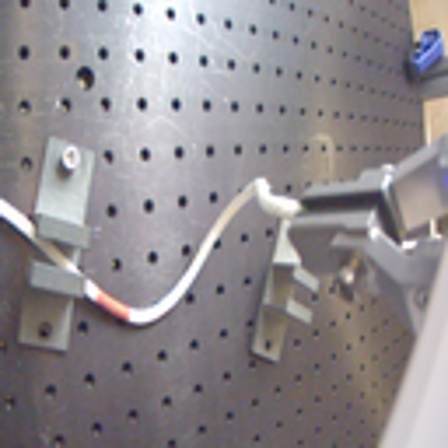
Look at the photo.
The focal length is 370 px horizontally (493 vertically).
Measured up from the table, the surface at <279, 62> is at 0mm.
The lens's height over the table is 211mm.
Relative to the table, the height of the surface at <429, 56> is 28mm.
